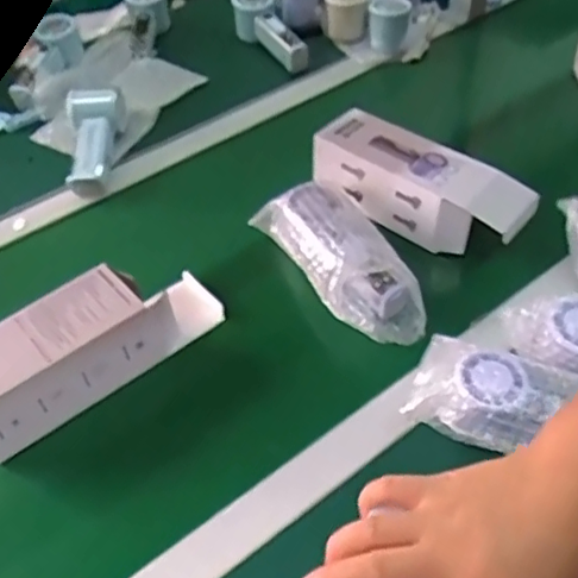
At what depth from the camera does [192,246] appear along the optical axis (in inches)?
36.33

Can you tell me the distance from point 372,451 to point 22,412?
0.286 metres

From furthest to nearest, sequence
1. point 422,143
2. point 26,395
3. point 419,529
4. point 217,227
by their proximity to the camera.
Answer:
point 217,227 → point 422,143 → point 26,395 → point 419,529

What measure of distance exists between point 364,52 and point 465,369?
0.616m

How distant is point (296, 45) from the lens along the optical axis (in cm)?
97.4

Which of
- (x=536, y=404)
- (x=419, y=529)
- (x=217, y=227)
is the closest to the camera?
(x=419, y=529)

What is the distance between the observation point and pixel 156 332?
2.101 feet

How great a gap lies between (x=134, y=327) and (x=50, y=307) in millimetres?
73

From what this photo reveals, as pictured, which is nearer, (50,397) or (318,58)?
(50,397)

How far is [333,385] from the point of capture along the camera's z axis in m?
0.691

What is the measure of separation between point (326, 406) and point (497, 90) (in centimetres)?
95.5

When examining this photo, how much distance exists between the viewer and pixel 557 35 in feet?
3.877

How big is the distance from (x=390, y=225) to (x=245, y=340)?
0.201 m

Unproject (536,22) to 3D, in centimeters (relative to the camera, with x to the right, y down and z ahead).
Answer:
(41.5, -44.7, 116.6)

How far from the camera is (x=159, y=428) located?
2.105ft

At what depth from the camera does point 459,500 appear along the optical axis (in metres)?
0.342

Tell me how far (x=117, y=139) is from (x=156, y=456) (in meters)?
0.444

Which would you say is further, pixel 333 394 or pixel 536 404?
pixel 333 394

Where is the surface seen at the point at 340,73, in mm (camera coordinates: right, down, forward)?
(73, -306, 996)

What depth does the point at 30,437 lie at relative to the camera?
23.24 inches

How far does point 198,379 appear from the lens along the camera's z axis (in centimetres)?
66.9

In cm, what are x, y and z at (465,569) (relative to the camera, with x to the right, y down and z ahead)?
(8.2, 12.9, 32.6)

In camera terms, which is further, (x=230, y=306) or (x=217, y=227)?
(x=217, y=227)
